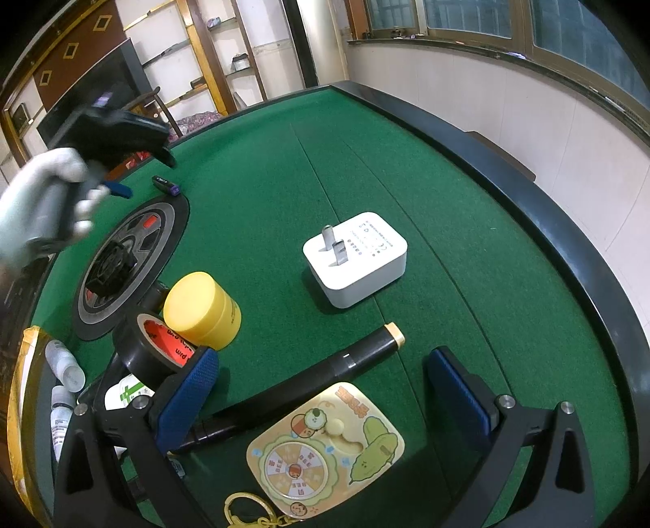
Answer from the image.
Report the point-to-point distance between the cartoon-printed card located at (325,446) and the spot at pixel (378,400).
around 4.0 cm

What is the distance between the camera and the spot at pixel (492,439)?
around 5.2 cm

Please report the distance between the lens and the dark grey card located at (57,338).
not found

